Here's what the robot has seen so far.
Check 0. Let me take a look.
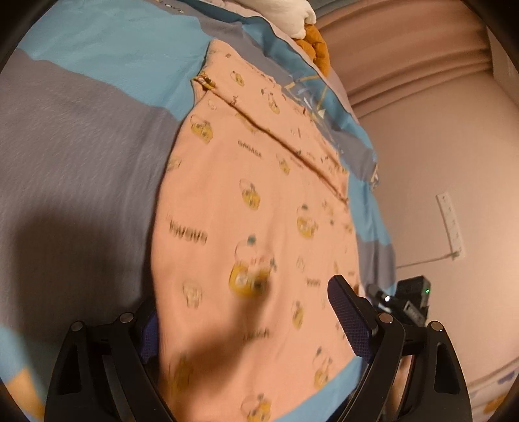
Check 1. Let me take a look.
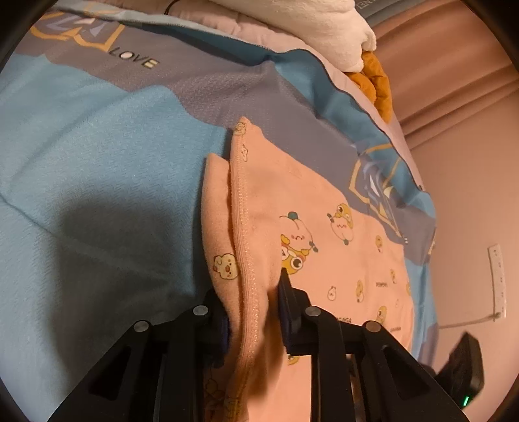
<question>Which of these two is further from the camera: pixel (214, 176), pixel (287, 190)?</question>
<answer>pixel (287, 190)</answer>
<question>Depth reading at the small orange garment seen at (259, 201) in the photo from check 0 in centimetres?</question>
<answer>17.5 cm</answer>
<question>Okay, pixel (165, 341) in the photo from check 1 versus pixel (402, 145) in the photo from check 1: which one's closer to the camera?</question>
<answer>pixel (165, 341) in the photo from check 1</answer>
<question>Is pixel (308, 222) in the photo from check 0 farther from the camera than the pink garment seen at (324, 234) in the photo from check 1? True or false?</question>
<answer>true</answer>
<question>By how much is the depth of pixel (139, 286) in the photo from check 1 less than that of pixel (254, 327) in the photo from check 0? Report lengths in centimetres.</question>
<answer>4.1 cm</answer>
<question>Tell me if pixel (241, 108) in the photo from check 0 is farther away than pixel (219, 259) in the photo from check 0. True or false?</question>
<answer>true</answer>
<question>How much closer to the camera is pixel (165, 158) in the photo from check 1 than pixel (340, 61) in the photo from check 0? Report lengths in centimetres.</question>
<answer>77.5 cm</answer>
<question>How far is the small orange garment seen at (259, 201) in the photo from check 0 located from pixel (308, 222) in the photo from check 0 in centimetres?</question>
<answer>8.7 cm</answer>
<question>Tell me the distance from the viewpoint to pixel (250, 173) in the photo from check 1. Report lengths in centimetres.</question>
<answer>13.4 cm</answer>
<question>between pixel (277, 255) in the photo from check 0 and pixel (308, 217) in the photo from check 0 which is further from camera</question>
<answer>pixel (308, 217) in the photo from check 0</answer>
